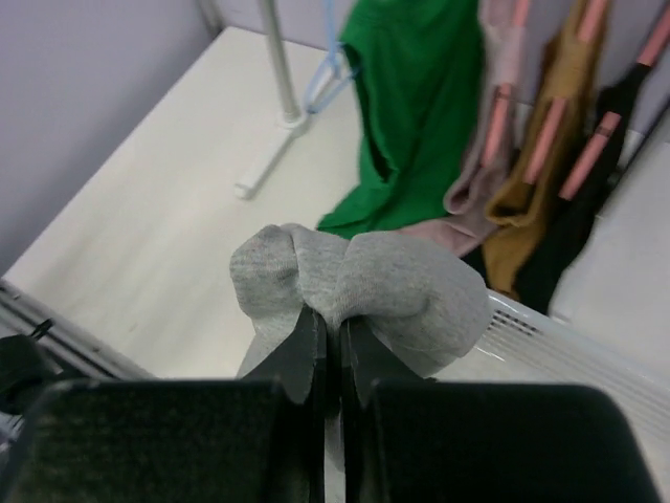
Report the depth value at pixel (x=430, y=348). [millimetres] Answer: 147 mm
Between pixel (x=65, y=188) and pixel (x=482, y=386), which is at greater depth? Answer: pixel (x=65, y=188)
From where this photo was taken, how far away is pixel (x=326, y=351) (millimetres)? Answer: 98 mm
depth from camera for pixel (x=17, y=86)
[millimetres] Answer: 660 mm
Tell me if pixel (x=304, y=379) is nearer to the camera than 130 mm. Answer: yes
What is the distance between the camera and pixel (x=604, y=303) (millimetres)? Answer: 569 mm
